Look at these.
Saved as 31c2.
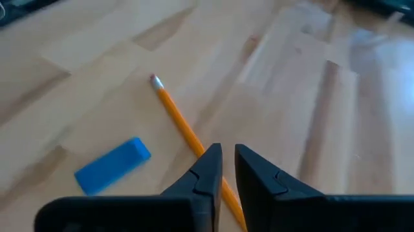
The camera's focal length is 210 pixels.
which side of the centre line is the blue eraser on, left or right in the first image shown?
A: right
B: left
B
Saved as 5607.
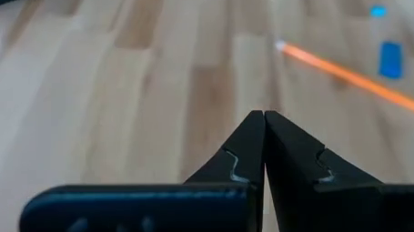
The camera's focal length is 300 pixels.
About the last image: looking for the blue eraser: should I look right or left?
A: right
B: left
A
